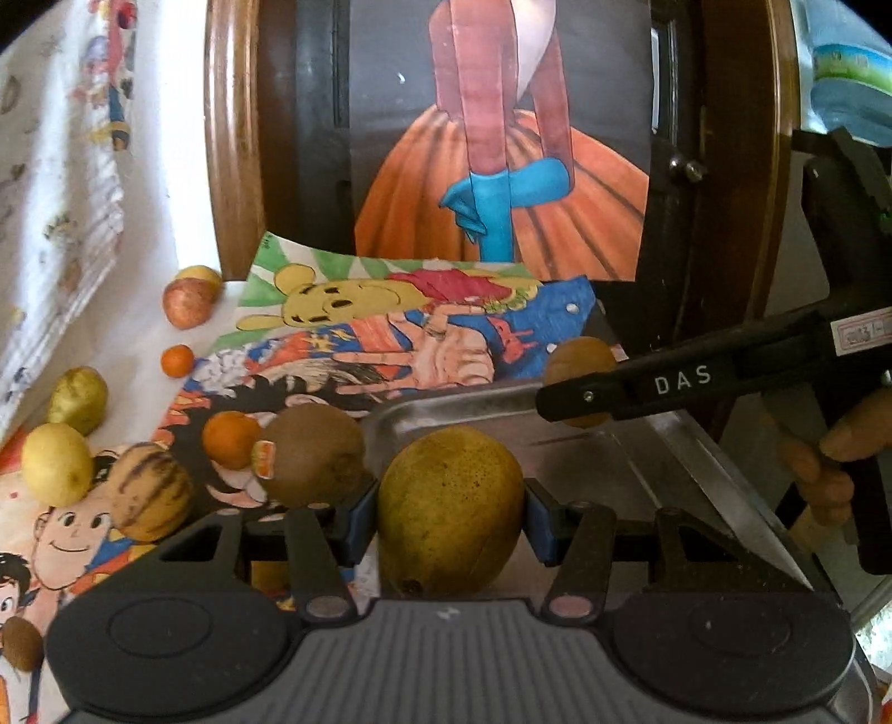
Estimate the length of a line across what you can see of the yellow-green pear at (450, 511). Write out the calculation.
Physical span: about 4.4 cm
Opposite edges: (378, 511), (523, 511)
Span in pixels = 523 - 378 = 145 px
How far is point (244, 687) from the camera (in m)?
0.038
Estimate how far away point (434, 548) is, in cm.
10.9
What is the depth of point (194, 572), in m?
0.060
